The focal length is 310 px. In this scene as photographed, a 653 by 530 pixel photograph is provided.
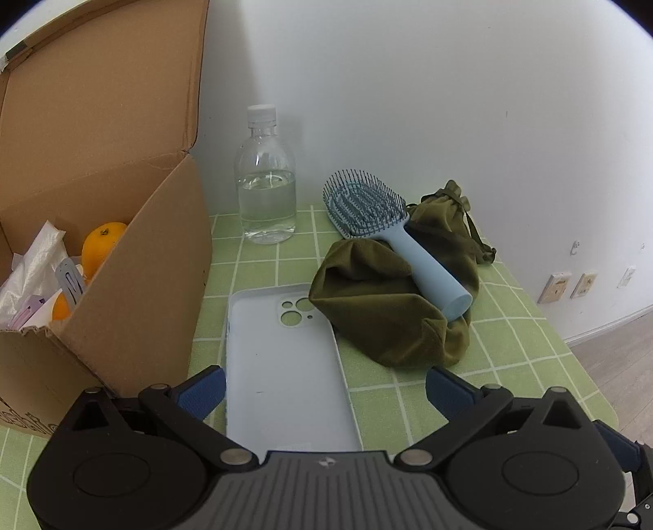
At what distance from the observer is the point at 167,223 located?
169 mm

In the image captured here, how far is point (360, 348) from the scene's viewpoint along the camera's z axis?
211mm

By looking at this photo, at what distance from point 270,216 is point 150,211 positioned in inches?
6.29

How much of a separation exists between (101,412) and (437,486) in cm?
9.2

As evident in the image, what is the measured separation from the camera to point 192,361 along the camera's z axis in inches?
7.88

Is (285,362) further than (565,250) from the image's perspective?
No

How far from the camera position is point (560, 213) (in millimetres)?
448

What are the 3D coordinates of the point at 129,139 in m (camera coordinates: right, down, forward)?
(-0.175, -0.140, 0.203)

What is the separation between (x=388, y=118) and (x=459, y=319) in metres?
0.252

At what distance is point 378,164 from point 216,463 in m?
0.372

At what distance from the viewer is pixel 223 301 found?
0.247 m

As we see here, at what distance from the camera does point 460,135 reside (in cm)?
33.8

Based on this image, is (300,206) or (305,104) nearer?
(305,104)

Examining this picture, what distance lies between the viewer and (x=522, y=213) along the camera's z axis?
439 mm

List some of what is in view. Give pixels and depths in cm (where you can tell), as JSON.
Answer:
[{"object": "water bottle", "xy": [267, 179]}, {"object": "light blue hairbrush", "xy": [391, 232], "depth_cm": 26.9}, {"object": "pale blue phone case", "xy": [285, 358], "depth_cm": 20.6}, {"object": "olive drawstring bag", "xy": [384, 297], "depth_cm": 20.5}, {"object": "cardboard box", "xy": [123, 252], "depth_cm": 11.5}]

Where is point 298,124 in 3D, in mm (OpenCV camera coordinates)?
(-31, -196, 306)

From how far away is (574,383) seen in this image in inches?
7.25

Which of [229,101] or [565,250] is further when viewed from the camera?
[565,250]
